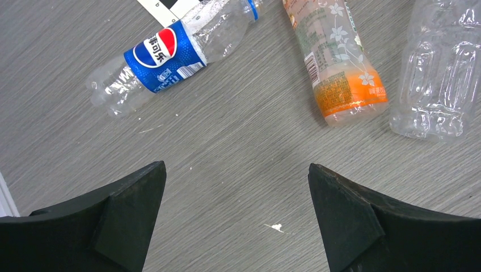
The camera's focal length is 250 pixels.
In image coordinates, the gripper lies on the following side of the Pepsi bottle at pixel <165, 56>: right.
Horizontal centring requires the orange-labelled bottle at pixel <340, 68> to move toward the left.
